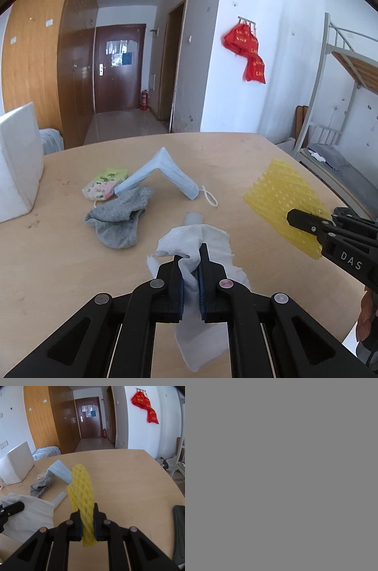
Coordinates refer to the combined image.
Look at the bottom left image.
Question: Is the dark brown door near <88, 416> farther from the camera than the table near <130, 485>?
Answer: yes

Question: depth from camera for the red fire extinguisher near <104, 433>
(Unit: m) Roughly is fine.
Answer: It's about 3.41m away.

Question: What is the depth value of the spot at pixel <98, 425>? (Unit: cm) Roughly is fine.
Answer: The spot at pixel <98, 425> sits about 336cm away.

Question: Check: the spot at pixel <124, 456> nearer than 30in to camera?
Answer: yes

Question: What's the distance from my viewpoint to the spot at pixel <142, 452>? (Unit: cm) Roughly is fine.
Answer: 42cm, roughly.

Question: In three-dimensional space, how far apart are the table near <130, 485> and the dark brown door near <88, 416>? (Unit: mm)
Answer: Around 3938mm, point to point.

